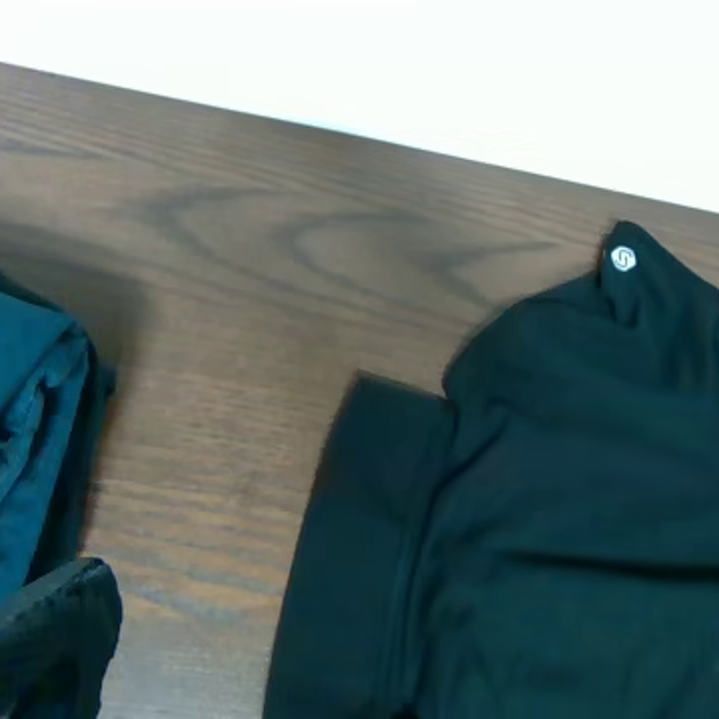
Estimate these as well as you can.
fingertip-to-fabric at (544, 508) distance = 34.6 cm
